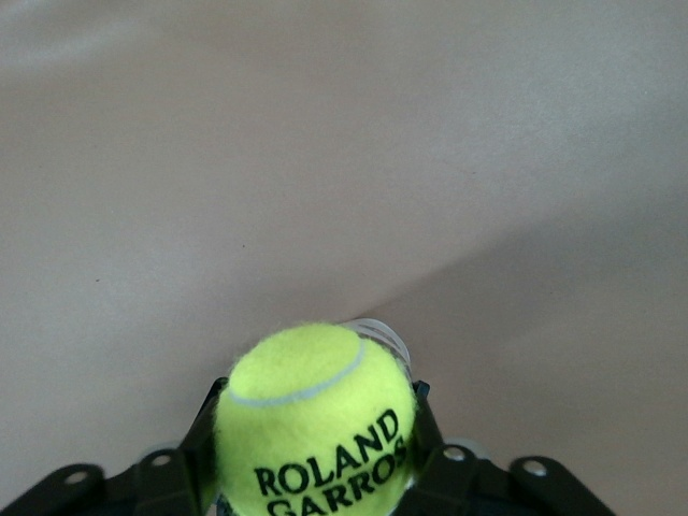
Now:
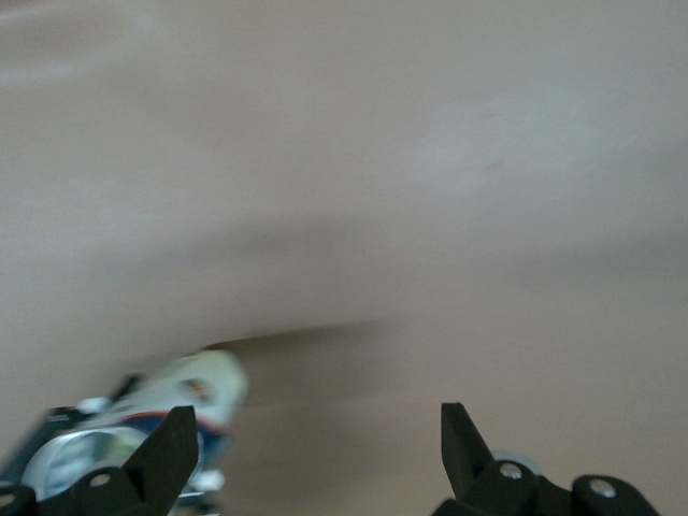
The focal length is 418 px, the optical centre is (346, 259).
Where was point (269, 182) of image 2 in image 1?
[388, 100]
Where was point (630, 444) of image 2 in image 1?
out of view
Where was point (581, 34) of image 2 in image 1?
out of view
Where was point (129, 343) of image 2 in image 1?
[255, 329]
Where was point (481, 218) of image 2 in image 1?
[656, 83]
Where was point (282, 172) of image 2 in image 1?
[401, 86]
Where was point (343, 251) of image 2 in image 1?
[491, 162]
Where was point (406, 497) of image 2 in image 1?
[627, 456]
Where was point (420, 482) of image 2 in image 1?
[641, 433]
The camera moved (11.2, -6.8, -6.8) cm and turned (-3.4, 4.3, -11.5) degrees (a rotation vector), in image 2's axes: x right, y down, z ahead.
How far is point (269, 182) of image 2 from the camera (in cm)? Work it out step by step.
Same point in image 1: (388, 100)
Lens distortion: small
Without the rotation = (388, 100) rotated by (3.4, -4.3, 11.5) degrees = (391, 81)
Shift in x = 391 - 269 = 122 px
Pixels from centre = 391 - 346 = 45 px
Depth = (focal length * move right - pixels from centre * move ahead) / shift = (418 * 11.2 - 45 * (-6.8)) / 122 = (4681.6 - (-306)) / 122 = 4987.6 / 122 = 40.9 cm
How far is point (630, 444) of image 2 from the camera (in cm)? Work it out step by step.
Same point in image 1: out of view, so can't triangulate
Depth ≈ 42.5 cm
